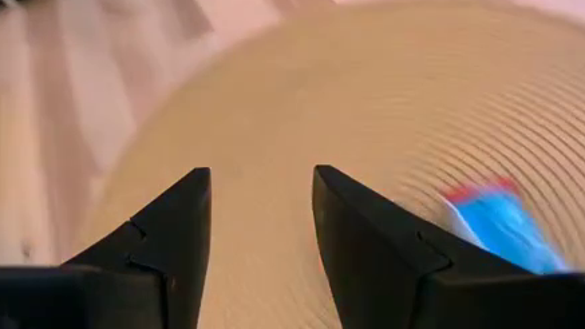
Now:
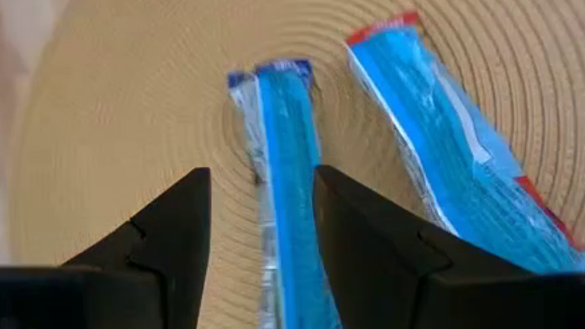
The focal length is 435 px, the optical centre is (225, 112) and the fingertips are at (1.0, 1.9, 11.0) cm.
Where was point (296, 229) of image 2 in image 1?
out of view
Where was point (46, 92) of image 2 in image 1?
[121, 196]
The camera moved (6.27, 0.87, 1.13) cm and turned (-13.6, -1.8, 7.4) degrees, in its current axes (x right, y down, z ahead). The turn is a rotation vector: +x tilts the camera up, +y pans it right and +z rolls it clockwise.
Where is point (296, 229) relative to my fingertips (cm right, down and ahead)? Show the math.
Match in image 1: out of view, so can't triangulate
Estimated depth: about 17.3 cm
Right of the camera = (x - centre x) * depth / focal length = (296 - 225) * 17.3 / 435 = 2.8 cm
Down from the camera = (y - centre y) * depth / focal length = (229 - 112) * 17.3 / 435 = 4.7 cm
From the fingertips = (right, down, depth) - fingertips = (2.8, 4.7, 17.3) - (1.0, 1.9, 11.0) = (1.8, 2.8, 6.3) cm
Is that point where the fingertips would close? no
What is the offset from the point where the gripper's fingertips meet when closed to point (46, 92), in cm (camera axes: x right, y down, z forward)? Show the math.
Match in image 1: (121, 196)
Lens distortion: small
With the camera's turn undone = (121, 196) rotated by (13.6, 1.8, -7.4) degrees = (142, 103)
Shift in x = 142 - 46 = 96 px
Pixels from centre = 142 - 225 = -83 px
Depth = (focal length * move right - pixels from centre * move ahead) / shift = (435 * 6.27 - (-83) * 1.13) / 96 = (2727.45 - (-93.79)) / 96 = 2821.24 / 96 = 29.4 cm
Right of the camera = (x - centre x) * depth / focal length = (46 - 225) * 29.4 / 435 = -12.1 cm
Down from the camera = (y - centre y) * depth / focal length = (92 - 112) * 29.4 / 435 = -1.4 cm
From the fingertips = (right, down, depth) - fingertips = (-12.1, -1.4, 29.4) - (1.0, 1.9, 11.0) = (-13.1, -3.3, 18.4) cm
Is that point where the fingertips would close? no
